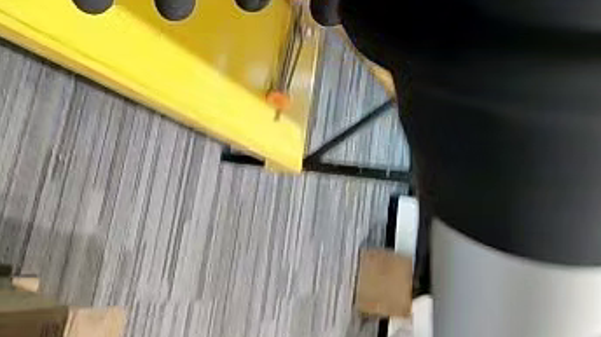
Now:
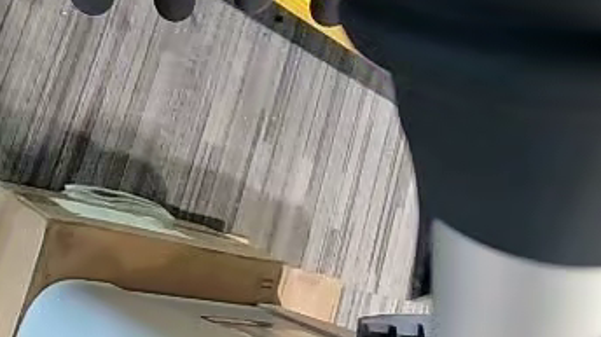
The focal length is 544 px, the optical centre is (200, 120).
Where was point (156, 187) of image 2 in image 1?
out of view
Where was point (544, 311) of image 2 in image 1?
on the gripper
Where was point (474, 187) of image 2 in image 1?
on the gripper
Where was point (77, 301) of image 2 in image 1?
out of view
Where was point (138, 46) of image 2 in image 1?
out of view
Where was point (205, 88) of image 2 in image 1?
out of view
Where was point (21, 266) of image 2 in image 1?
out of view
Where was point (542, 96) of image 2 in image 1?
on the gripper
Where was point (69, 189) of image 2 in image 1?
out of view
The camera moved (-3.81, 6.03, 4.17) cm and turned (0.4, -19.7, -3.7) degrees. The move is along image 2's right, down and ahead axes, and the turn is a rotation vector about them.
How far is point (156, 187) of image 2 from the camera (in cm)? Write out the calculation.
Match in image 1: out of view, so can't triangulate
Depth ≈ 73.1 cm
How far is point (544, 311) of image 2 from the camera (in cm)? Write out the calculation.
Match in image 1: it moves with the camera, so can't triangulate
Depth ≈ 6.3 cm
